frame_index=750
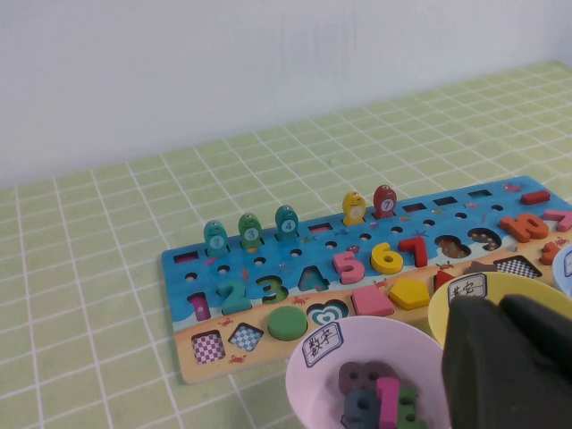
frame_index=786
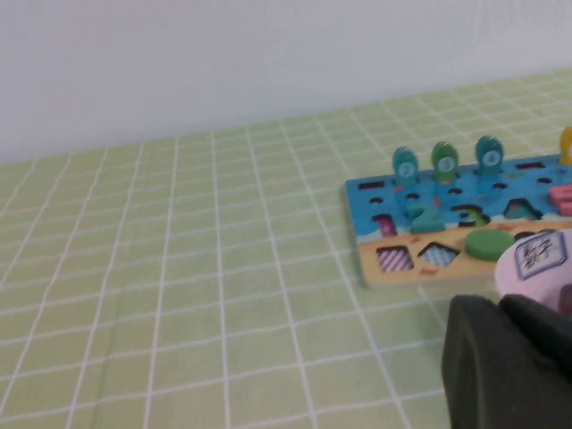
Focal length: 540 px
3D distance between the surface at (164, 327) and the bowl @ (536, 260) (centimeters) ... 25
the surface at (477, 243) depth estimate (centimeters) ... 41
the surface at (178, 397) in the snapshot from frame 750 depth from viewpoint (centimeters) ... 43
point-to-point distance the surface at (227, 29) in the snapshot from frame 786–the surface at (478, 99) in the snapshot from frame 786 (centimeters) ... 34
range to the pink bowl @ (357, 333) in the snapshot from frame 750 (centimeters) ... 42
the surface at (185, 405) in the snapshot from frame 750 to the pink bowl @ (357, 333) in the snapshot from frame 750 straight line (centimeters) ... 14
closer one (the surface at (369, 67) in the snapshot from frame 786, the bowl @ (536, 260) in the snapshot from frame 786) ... bowl @ (536, 260) in the snapshot from frame 786
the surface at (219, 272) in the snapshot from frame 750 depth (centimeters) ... 54
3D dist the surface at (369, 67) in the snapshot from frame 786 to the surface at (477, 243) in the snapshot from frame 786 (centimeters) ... 41
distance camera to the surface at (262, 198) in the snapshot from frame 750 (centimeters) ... 67
